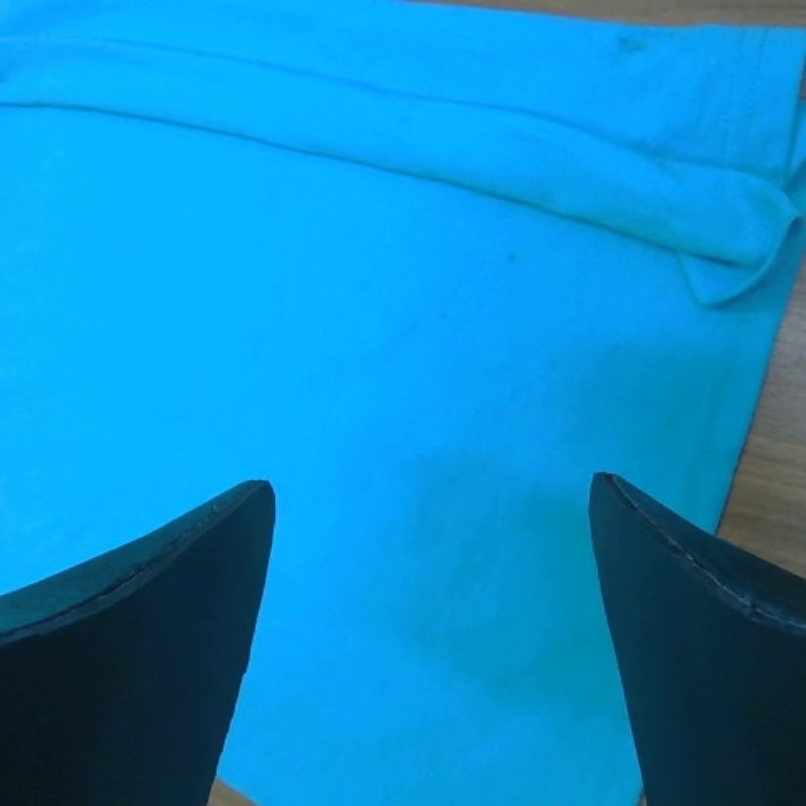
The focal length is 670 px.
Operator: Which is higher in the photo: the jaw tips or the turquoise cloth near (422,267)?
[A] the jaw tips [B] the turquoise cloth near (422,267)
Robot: B
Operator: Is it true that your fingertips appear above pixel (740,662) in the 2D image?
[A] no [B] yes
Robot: B
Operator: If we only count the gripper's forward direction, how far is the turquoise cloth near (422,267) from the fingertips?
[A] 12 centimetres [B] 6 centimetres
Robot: A
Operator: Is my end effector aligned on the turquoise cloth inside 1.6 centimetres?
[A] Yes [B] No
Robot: B
